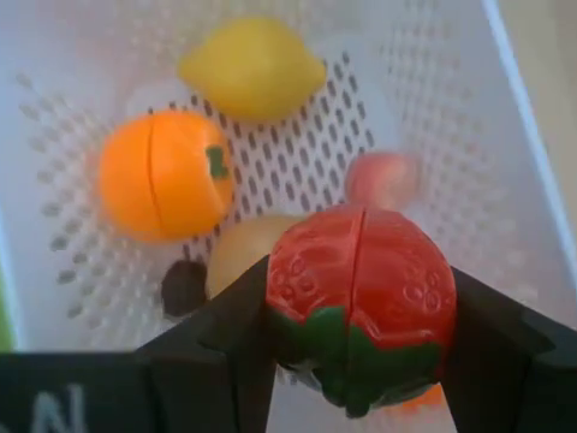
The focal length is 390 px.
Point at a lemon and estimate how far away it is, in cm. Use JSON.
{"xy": [253, 66], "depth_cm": 14.8}
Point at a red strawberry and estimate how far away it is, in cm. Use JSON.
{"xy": [361, 300], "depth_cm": 7.1}
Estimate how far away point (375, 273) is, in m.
0.073
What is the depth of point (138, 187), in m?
0.139
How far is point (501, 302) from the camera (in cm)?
7.7
